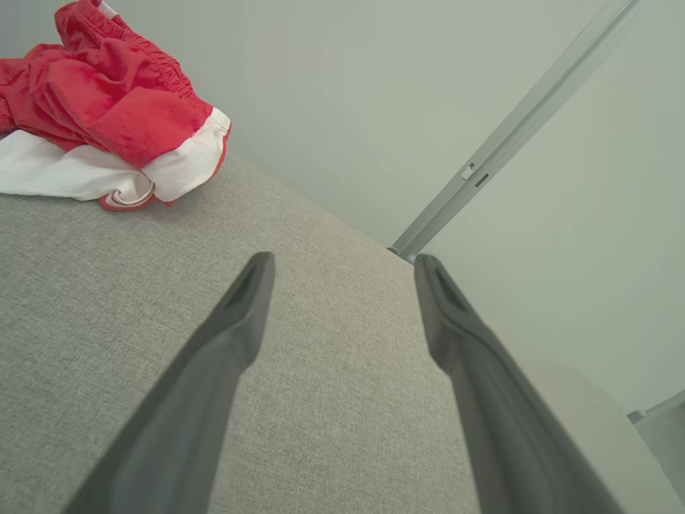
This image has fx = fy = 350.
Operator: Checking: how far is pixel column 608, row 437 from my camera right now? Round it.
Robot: Depth: 49 cm.
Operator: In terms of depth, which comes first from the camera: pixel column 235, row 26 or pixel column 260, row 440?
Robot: Going with pixel column 260, row 440.
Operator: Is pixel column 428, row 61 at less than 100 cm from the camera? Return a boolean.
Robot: true
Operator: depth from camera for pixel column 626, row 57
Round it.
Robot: Around 61 cm.
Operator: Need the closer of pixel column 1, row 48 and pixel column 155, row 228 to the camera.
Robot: Should be pixel column 155, row 228.
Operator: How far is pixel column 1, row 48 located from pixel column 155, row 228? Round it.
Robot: roughly 76 cm
